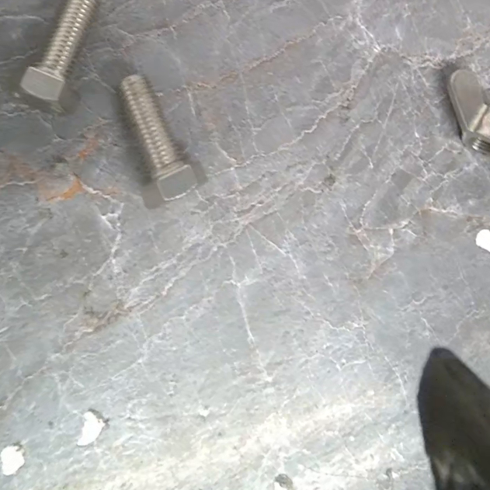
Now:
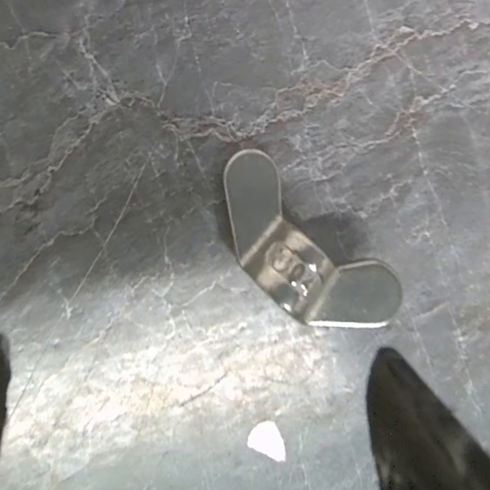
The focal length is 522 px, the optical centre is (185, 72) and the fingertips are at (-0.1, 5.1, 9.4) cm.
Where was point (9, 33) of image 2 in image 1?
[324, 17]
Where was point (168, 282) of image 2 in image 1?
[419, 147]
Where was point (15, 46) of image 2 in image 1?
[327, 24]
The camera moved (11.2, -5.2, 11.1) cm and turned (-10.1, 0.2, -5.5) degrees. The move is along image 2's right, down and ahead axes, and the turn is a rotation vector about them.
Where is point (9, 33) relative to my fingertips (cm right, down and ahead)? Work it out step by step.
In image 1: (324, 17)
Lens distortion: small
With the camera's turn undone = (324, 17) rotated by (10.1, -0.2, 5.5) degrees = (336, -64)
Parallax in x = 336 − 9 = 327 px
Pixels from centre = 336 − 185 = 151 px
Depth = (focal length × move right − pixels from centre × move ahead) / parallax = (522 × 11.2 − 151 × 11.1) / 327 = (5846.4 − 1676.1) / 327 = 4170.3 / 327 = 12.8 cm
Right of the camera = (x − centre x) × depth / focal length = (9 − 185) × 12.8 / 522 = -4.3 cm
Down from the camera = (y − centre y) × depth / focal length = (33 − 72) × 12.8 / 522 = -1.0 cm
From the fingertips = (right, down, depth) − fingertips = (-4.3, -1.0, 12.8) − (-0.1, 5.1, 9.4) = (-4.2, -6.1, 3.4) cm
Would the fingertips close on that exact spot? no
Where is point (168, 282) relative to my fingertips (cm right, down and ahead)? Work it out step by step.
In image 1: (419, 147)
Lens distortion: small
With the camera's turn undone = (419, 147) rotated by (10.1, -0.2, 5.5) degrees = (410, 76)
Parallax in x = 410 − 168 = 242 px
Pixels from centre = 410 − 185 = 225 px
Depth = (focal length × move right − pixels from centre × move ahead) / parallax = (522 × 11.2 − 225 × 11.1) / 242 = (5846.4 − 2497.5) / 242 = 3348.9 / 242 = 13.8 cm
Right of the camera ≈ -0.5 cm
Down from the camera ≈ 5.2 cm
From the fingertips = (right, down, depth) − fingertips = (-0.5, 5.2, 13.8) − (-0.1, 5.1, 9.4) = (-0.4, 0.1, 4.4) cm
Would the fingertips close on that exact spot? no
